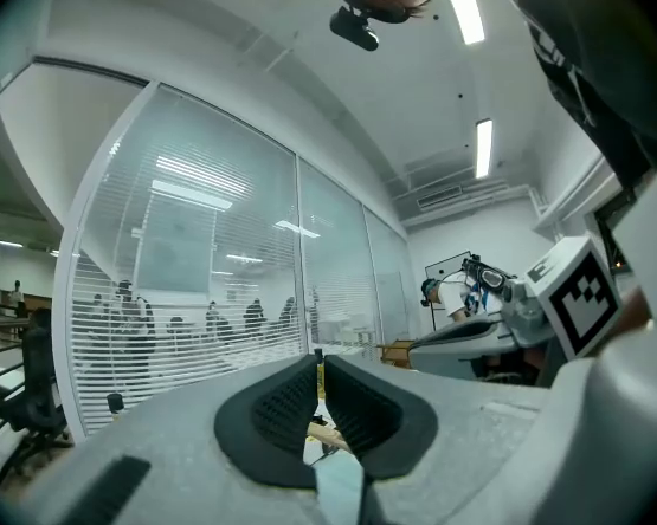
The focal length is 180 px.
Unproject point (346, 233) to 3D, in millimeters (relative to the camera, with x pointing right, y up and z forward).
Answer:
(164, 268, 1632)

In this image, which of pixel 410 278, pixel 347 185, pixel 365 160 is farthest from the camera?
pixel 410 278

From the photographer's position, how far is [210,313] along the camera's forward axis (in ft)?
2.116

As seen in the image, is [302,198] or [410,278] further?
[410,278]

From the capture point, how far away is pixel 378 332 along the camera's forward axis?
1.719 m

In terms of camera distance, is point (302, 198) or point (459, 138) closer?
point (302, 198)

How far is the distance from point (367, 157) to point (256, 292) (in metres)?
2.757

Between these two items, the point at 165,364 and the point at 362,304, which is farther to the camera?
the point at 362,304

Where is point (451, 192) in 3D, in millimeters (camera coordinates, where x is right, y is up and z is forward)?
(2243, 1293, 2804)

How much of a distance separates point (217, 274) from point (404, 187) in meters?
3.531

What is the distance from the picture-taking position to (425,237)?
351.1cm

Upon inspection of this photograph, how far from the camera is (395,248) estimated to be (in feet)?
9.286

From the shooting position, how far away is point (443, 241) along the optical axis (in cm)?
327.0

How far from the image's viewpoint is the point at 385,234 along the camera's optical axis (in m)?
2.542

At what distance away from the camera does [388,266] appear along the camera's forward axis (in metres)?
2.366

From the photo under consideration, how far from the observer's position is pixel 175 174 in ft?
1.978

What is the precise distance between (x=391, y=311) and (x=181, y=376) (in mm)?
2118

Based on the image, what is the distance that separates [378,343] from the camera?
167.6 cm

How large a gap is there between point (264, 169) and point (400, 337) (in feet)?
8.008

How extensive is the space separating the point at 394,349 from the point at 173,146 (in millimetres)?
2109

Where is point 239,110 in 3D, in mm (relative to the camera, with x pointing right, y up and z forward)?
(-580, 1029, 911)

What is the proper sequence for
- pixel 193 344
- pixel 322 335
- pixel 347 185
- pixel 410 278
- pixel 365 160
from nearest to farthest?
pixel 193 344 < pixel 322 335 < pixel 347 185 < pixel 365 160 < pixel 410 278

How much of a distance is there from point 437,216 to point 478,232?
2.856 ft
